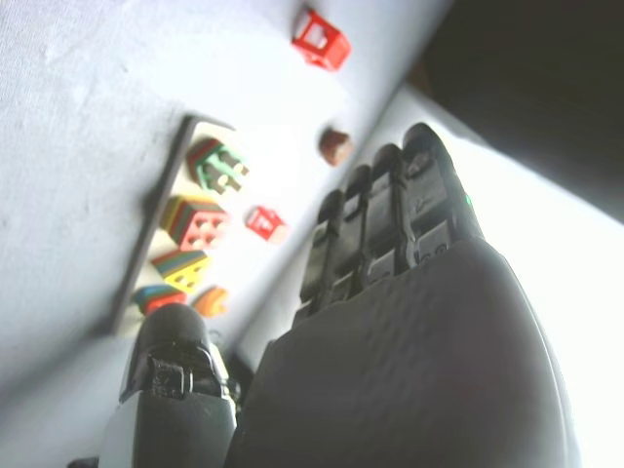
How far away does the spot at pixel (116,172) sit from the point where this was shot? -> Estimated at 21.5 cm.
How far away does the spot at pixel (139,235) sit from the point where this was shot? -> Estimated at 25.6 cm.
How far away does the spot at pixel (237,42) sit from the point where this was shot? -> Estimated at 23.4 cm.
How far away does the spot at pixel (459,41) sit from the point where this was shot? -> Estimated at 59.5 cm.
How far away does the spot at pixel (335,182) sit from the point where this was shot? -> Estimated at 53.5 cm.
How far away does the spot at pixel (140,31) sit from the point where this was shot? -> Estimated at 18.4 cm.
